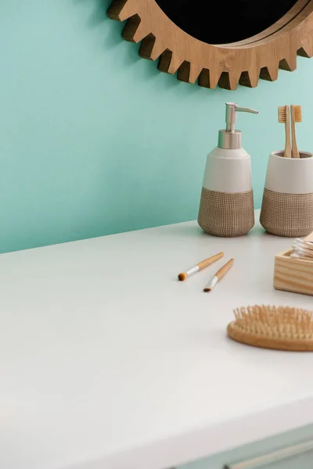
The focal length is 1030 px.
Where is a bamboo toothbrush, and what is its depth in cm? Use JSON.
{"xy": [287, 127], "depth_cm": 143.9}
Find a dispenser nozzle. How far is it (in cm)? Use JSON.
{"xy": [230, 130], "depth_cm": 141.6}
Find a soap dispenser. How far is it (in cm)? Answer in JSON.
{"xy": [228, 182], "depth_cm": 141.8}
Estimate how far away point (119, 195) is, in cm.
148.5
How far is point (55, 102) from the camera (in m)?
1.382
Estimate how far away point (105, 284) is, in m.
1.260
